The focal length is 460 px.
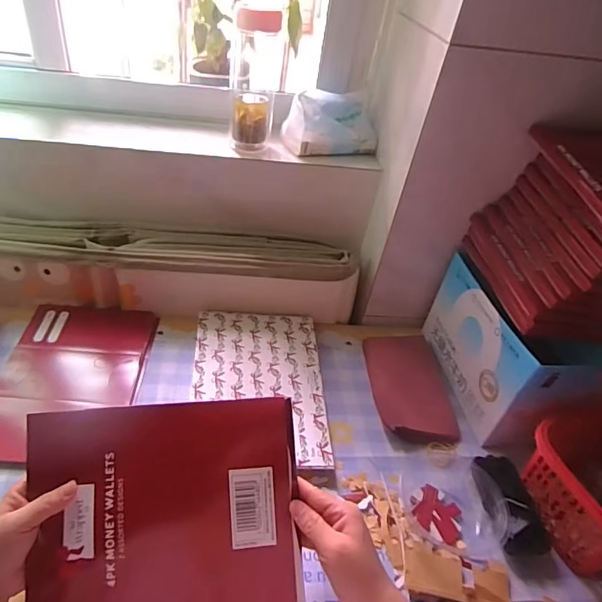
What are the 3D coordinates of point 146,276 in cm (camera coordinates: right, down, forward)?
(-22.8, -3.6, 65.8)

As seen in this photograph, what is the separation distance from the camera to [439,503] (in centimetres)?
53.6

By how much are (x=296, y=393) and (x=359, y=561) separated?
0.255m

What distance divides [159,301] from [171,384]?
0.444ft

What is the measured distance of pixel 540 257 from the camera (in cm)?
55.9

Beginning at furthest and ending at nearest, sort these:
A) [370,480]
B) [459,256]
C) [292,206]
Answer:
[292,206], [459,256], [370,480]

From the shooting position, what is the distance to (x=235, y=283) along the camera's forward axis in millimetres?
694

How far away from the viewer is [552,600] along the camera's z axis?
1.587 ft

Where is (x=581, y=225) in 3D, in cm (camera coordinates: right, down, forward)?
(30.4, -8.2, 53.0)

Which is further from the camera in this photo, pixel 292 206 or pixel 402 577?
pixel 292 206

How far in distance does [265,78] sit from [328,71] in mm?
319

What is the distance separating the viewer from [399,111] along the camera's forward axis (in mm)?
660

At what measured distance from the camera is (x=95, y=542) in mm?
385

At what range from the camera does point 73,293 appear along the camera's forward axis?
0.681m

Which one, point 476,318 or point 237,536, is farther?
point 476,318

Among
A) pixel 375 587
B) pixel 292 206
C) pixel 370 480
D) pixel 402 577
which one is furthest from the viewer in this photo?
pixel 292 206

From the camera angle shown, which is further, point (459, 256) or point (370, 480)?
point (459, 256)

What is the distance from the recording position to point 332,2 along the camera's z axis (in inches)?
26.98

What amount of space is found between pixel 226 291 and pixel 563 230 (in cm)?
44.3

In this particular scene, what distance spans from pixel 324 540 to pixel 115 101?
2.929ft

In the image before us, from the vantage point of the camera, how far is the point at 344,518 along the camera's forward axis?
0.405m

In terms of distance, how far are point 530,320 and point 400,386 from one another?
207 mm

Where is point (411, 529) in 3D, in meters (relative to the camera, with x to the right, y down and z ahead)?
(0.118, 0.248, 0.502)
